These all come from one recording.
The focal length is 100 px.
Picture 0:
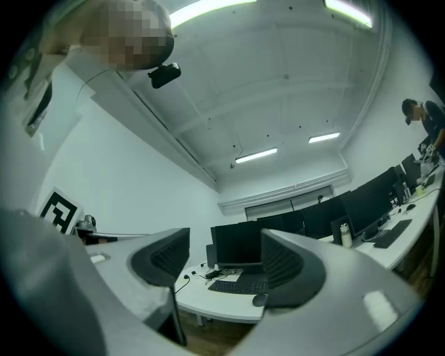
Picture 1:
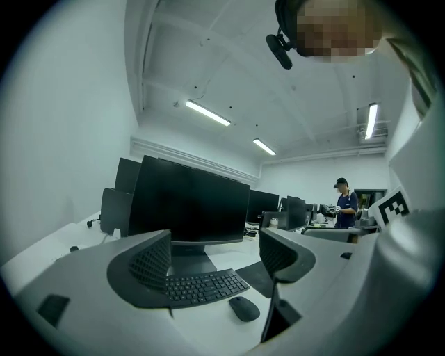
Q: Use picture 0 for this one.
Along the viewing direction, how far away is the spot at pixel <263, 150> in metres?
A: 2.67 m
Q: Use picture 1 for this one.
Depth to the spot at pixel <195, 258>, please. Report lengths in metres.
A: 0.44 m
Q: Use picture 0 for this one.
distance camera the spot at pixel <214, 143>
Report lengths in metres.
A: 3.06 m
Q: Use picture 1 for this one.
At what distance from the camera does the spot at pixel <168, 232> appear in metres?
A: 0.08 m
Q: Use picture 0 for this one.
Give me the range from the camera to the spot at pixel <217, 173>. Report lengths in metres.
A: 4.41 m
